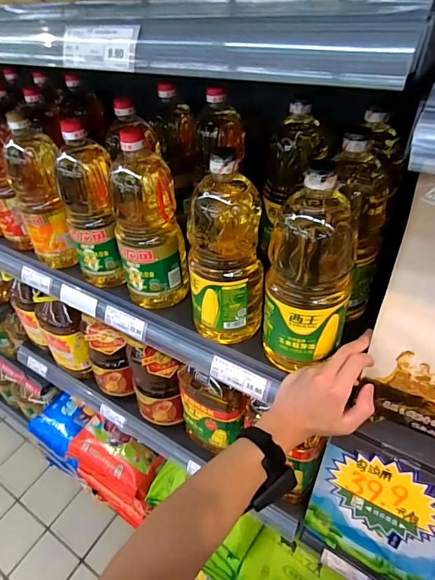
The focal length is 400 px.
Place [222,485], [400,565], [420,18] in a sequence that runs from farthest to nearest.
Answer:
[400,565], [222,485], [420,18]

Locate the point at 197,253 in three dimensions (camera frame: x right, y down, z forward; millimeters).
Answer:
(-29, -51, 549)

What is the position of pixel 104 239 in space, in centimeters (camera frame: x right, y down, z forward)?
(-19.4, -8.6, 66.3)

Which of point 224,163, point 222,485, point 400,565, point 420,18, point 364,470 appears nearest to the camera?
point 420,18

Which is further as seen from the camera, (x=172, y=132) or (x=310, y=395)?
(x=172, y=132)

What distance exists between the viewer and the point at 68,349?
3.460ft

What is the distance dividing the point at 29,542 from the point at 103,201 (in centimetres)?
155.1

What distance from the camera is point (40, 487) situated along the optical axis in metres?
1.660

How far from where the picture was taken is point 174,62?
358 millimetres

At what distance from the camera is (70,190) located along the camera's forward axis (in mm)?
617

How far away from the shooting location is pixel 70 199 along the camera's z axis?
0.628 metres

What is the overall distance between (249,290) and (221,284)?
0.056 meters

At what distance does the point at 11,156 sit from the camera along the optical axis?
2.115 ft

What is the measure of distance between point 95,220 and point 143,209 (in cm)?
12.8

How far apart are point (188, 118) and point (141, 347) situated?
0.491 m

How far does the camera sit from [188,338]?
0.649 m

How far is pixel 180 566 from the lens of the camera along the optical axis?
1.189 ft

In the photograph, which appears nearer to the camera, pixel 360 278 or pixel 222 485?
pixel 222 485

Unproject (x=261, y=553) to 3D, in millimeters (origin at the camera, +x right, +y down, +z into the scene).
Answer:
(106, 650, 973)

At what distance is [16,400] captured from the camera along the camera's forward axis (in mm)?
1668

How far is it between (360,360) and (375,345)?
0.042m

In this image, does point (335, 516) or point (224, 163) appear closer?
point (224, 163)

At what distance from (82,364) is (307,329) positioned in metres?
0.768
